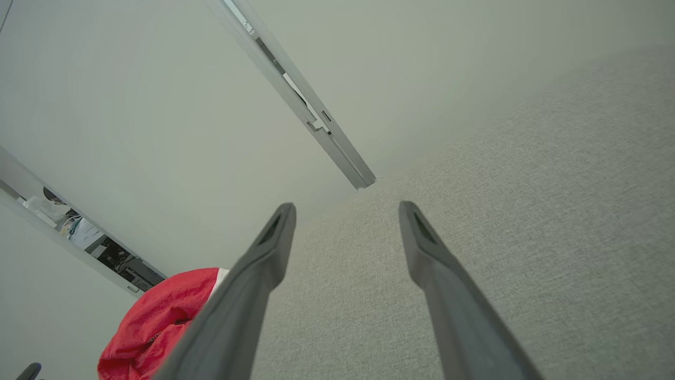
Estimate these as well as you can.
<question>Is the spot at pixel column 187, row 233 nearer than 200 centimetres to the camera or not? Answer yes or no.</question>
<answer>Yes</answer>
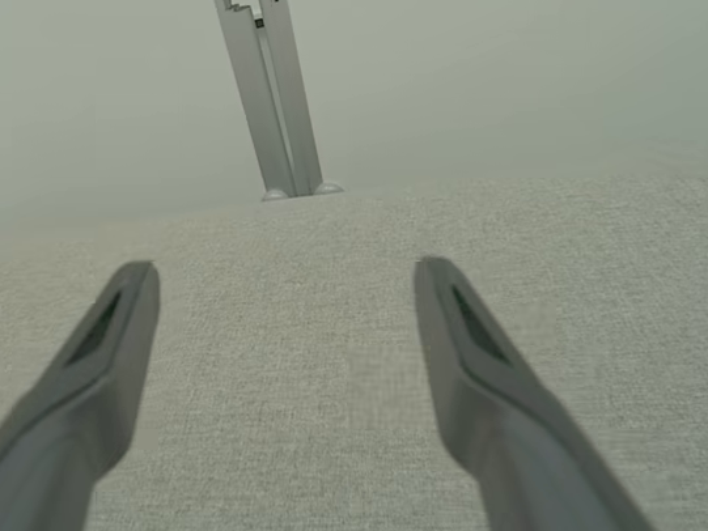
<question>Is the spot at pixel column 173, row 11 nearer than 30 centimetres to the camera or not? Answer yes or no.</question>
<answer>No</answer>
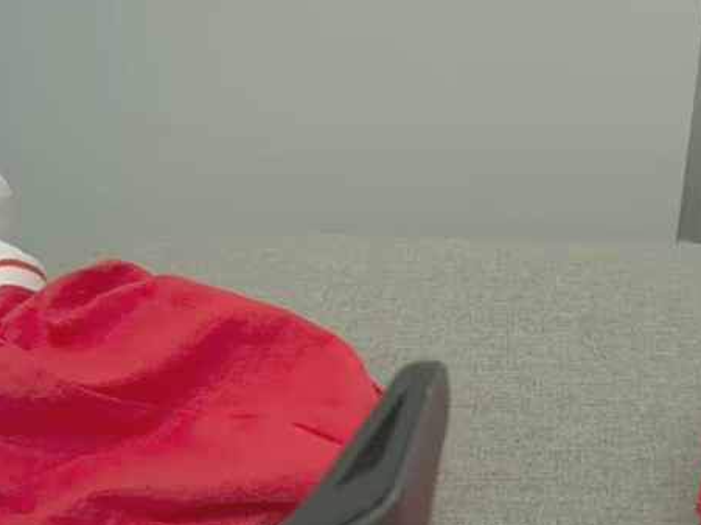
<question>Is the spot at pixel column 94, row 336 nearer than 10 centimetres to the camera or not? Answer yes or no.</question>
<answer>No</answer>
